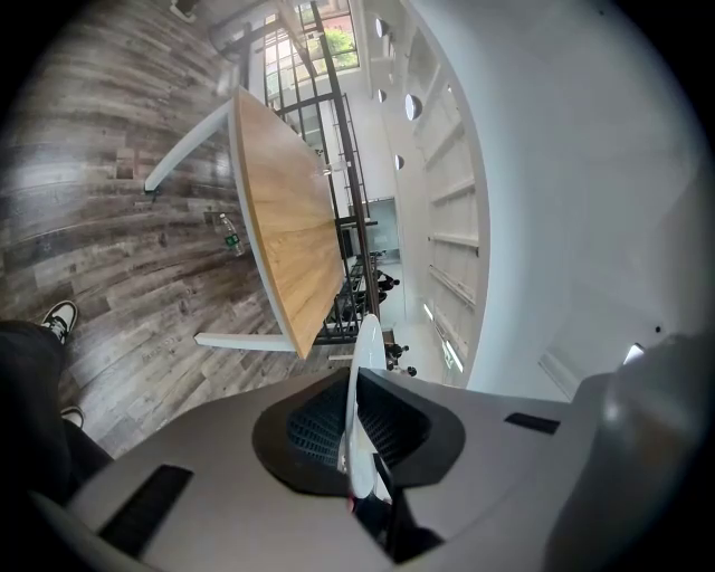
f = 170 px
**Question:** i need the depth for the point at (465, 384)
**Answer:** It's 6.1 ft away.

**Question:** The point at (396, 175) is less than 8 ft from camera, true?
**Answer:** no

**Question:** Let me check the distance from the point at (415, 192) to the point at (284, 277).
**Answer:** They're about 19.3 ft apart.

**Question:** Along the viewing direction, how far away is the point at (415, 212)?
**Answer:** About 17.2 ft from the camera.

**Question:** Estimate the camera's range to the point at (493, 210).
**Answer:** I'd say 3.8 ft.

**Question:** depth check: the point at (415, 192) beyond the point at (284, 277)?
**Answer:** yes

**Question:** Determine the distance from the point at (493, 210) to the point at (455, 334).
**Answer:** Just about 13.5 ft.

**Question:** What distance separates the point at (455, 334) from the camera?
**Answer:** The camera is 14.2 ft from the point at (455, 334).

